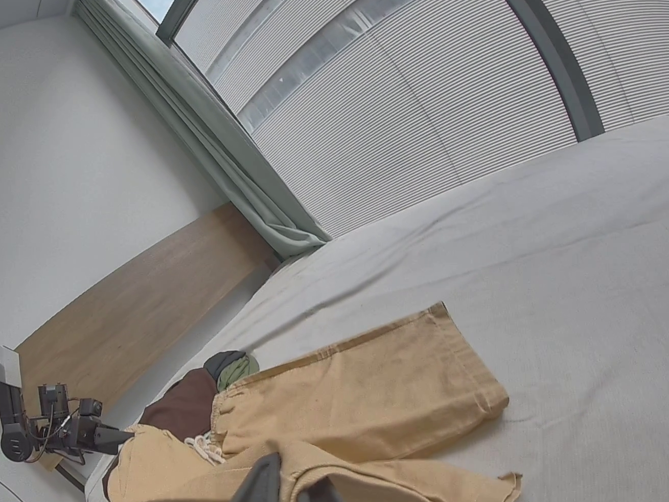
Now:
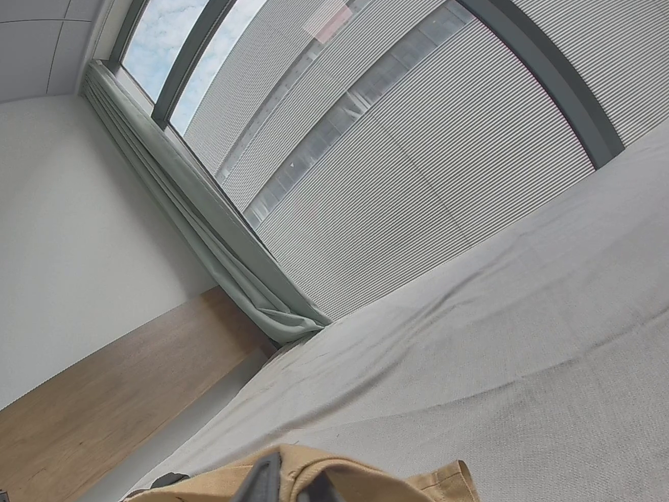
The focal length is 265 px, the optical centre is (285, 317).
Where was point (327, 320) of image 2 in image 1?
[329, 237]
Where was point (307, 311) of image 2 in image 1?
[311, 227]
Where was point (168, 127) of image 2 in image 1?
[173, 44]
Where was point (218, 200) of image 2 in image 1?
[231, 121]
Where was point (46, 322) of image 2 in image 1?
[71, 241]
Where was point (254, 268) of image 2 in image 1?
[265, 187]
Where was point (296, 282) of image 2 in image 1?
[302, 201]
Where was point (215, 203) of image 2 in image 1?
[229, 124]
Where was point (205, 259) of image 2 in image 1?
[217, 177]
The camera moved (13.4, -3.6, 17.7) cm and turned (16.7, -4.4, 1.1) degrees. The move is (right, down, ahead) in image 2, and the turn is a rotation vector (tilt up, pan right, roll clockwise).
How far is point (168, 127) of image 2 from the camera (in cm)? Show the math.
In image 1: (173, 44)
Lens distortion: too large to triangulate
Depth: about 130.5 cm
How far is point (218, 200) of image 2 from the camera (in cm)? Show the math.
In image 1: (231, 121)
Lens distortion: too large to triangulate
Depth: about 117.3 cm
